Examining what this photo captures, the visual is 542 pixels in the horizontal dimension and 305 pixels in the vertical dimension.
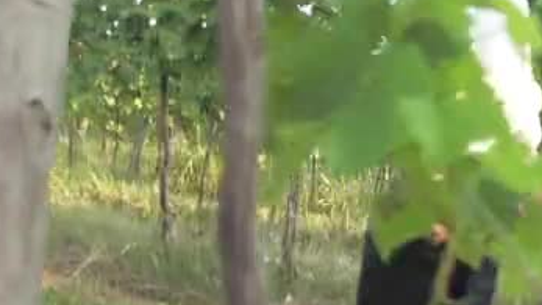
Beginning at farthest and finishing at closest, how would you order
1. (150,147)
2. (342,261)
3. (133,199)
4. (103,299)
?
(150,147) > (133,199) > (342,261) > (103,299)

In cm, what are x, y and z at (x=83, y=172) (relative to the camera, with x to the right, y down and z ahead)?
(-140, 15, 1161)

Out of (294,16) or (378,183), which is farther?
(378,183)

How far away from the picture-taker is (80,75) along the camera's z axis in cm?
853

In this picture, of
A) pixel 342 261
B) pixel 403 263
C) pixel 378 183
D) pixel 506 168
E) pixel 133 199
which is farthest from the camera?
pixel 133 199

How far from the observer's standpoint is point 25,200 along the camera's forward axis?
1.25m

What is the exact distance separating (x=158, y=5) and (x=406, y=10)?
21.3ft

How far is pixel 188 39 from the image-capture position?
7661 millimetres

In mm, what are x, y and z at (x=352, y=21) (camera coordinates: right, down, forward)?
(71, -115, 1354)

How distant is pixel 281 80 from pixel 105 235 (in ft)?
24.0

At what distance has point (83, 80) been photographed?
28.1ft

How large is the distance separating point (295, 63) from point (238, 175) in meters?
0.35

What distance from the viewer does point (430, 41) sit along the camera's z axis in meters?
1.36

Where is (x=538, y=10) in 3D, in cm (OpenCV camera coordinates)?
(119, -64, 687)

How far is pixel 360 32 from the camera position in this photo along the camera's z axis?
1.35 metres

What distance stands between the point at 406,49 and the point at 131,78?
7.32 meters

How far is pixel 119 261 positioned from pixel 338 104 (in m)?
6.72

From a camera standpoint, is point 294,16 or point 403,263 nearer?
point 294,16

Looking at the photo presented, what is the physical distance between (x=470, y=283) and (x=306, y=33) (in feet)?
6.84

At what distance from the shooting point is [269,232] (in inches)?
324

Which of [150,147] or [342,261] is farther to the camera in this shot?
[150,147]

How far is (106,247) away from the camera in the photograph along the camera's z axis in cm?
815

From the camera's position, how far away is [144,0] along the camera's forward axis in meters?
8.19
